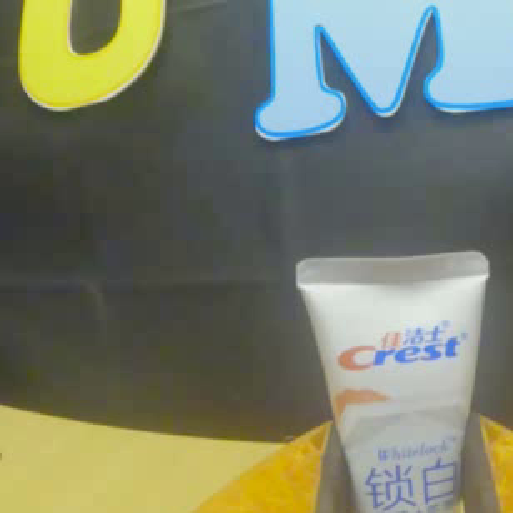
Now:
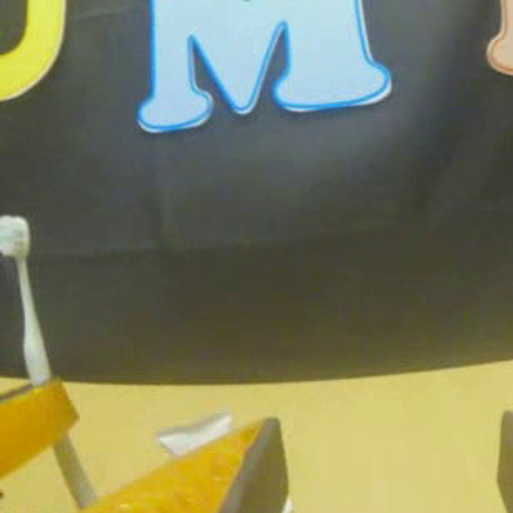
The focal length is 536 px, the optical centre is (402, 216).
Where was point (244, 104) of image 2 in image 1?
[387, 104]
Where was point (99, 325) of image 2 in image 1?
[210, 367]
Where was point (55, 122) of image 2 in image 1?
[156, 129]
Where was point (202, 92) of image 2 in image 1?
[334, 91]
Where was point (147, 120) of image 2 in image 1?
[266, 126]
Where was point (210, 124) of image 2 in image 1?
[345, 128]
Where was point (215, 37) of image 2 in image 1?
[349, 26]
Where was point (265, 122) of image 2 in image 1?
[414, 126]
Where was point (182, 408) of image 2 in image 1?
hidden
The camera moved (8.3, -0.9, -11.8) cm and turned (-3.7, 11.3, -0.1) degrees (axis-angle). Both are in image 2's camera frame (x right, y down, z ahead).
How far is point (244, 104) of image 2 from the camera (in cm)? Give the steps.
Match in image 1: (387, 104)
Lens distortion: too large to triangulate
Depth by eye ~ 67.2 cm
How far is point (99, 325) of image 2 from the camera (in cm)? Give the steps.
Match in image 1: (210, 367)
Lens distortion: too large to triangulate
Depth by eye ~ 70.0 cm
